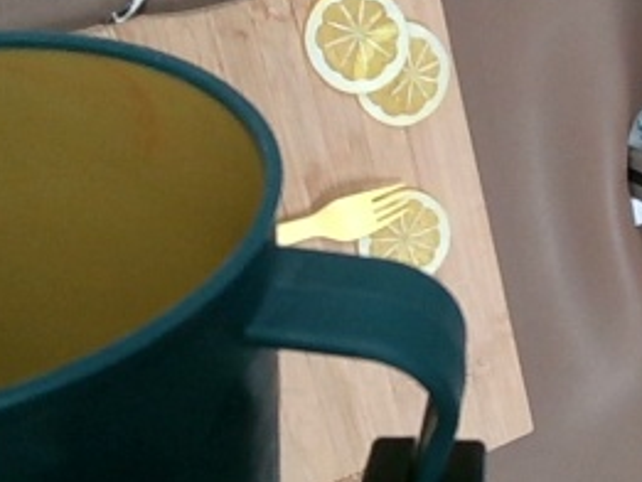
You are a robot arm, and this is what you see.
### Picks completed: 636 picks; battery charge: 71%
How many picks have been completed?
636 picks

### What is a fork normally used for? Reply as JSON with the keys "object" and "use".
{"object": "fork", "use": "picking up and eating food"}

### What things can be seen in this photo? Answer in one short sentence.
There is a mug, a fork, three citrus slices and a wooden board on a brown surface.

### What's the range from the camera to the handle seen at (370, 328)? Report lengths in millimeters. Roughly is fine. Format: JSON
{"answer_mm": 119}

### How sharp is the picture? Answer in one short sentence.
The picture is a little soft and blurry, without much fine detail.

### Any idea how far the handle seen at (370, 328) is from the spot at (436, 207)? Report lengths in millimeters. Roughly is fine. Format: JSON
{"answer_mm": 456}

